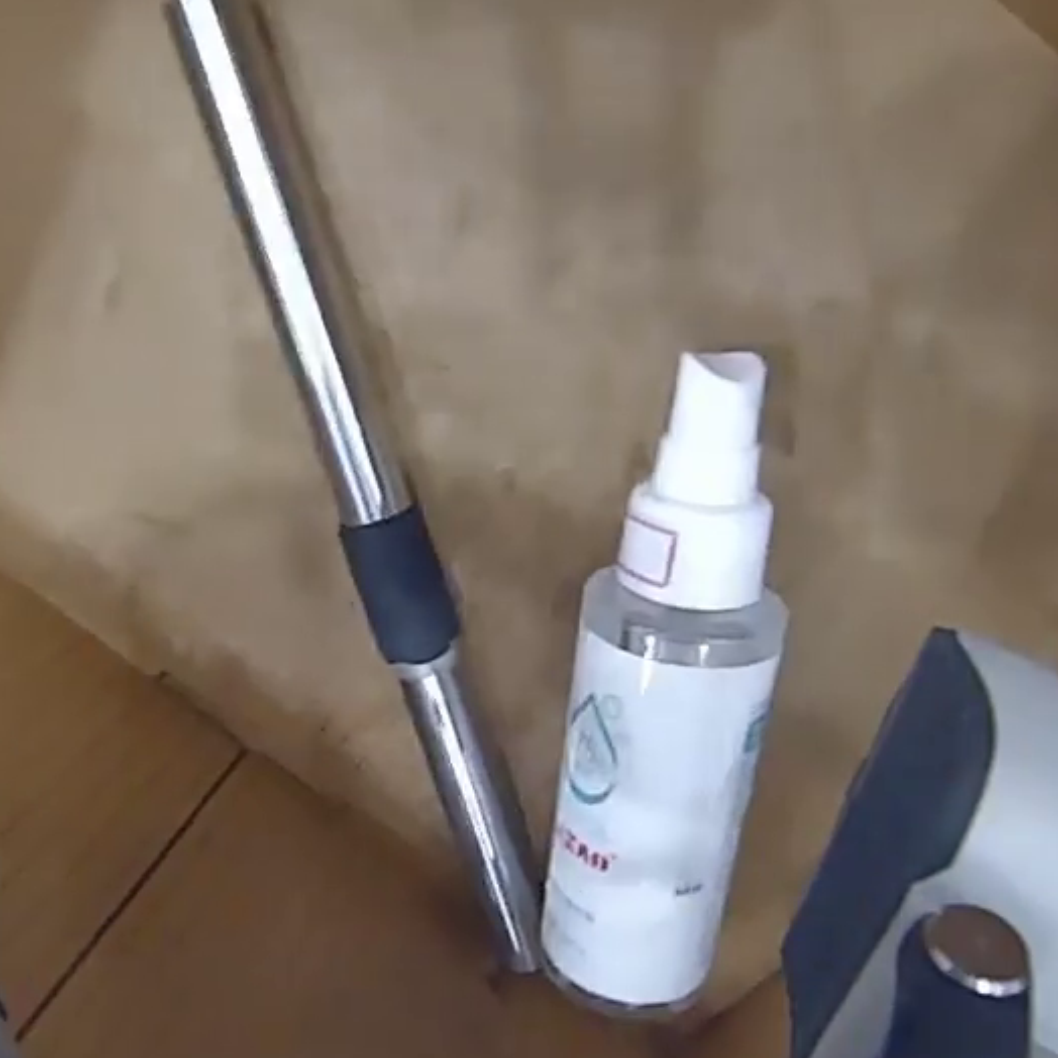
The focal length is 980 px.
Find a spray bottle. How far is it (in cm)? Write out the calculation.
Pixel: (667, 772)
Opposite edges: (571, 668), (771, 694)
Apparent span = √((771 − 571)² + (694 − 668)²) = 202 px
Actual span ≈ 3.9 cm
Distance = focal length × actual span / apparent span = 980 × 3.9 / 202 = 18.9 cm
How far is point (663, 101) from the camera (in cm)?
17.8
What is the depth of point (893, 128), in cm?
17.2
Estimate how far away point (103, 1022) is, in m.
0.180
